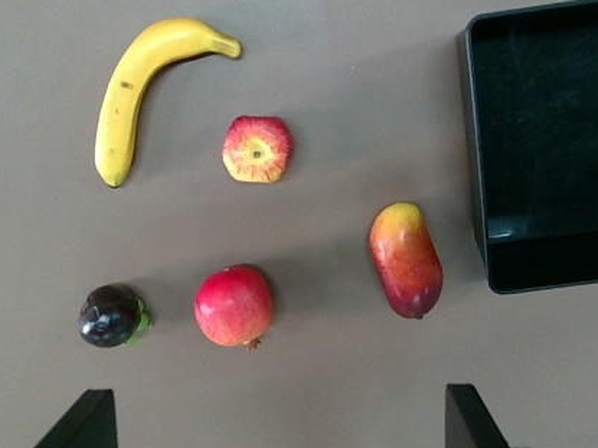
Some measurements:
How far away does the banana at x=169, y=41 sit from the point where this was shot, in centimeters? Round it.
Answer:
51
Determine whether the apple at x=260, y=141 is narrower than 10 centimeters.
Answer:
Yep.
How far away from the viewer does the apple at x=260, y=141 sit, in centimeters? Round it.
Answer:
51
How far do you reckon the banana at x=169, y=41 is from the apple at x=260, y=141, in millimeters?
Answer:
126
